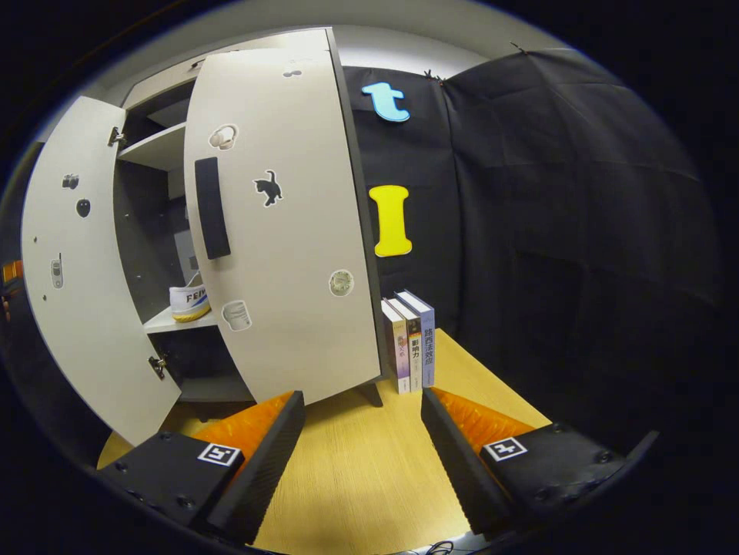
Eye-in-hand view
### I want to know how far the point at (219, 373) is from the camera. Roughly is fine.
477 mm.

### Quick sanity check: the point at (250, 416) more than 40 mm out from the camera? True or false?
True.

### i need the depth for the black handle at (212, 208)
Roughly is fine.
249 mm.

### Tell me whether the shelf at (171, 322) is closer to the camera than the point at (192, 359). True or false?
True.

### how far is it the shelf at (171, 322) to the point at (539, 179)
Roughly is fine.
1126 mm.

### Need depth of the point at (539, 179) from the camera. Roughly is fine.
632 mm.

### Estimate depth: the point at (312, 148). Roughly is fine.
319 mm.

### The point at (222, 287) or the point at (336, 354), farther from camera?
The point at (336, 354).

